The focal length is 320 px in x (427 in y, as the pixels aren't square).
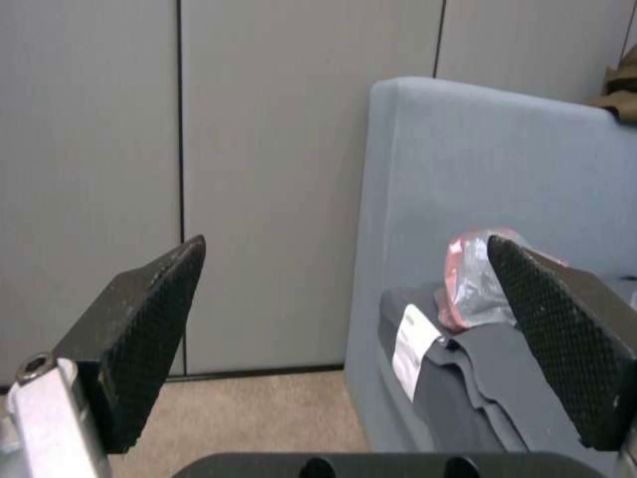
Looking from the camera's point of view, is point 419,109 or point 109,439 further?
point 419,109

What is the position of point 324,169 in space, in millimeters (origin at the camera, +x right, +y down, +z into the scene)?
(9, -120, 768)

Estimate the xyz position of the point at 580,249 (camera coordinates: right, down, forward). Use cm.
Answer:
(60.6, 2.3, 74.8)

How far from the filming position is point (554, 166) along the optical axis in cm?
70.4

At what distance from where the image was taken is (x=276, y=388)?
0.81 meters

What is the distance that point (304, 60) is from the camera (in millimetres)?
691

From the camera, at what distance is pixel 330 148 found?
757 millimetres

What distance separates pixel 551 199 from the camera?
0.71 meters

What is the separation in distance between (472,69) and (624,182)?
15.61 inches

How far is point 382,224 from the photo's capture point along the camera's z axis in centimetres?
65.8

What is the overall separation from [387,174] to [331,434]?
1.459 ft

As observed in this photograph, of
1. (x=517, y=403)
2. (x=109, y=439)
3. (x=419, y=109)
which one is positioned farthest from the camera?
(x=419, y=109)

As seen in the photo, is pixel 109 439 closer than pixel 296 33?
Yes

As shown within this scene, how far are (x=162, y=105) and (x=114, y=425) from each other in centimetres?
68.0

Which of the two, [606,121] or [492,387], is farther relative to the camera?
[606,121]

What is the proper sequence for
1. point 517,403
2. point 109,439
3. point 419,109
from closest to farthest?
point 109,439, point 517,403, point 419,109

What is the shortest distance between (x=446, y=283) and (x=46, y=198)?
0.78 metres

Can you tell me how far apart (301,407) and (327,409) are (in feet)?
0.20

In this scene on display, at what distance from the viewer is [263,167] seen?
0.73m

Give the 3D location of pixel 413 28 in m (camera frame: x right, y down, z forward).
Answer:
(0.211, -0.353, 0.728)

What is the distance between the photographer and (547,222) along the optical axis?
72.1 cm

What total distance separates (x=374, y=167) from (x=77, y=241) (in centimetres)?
65.2

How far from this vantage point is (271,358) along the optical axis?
0.88m
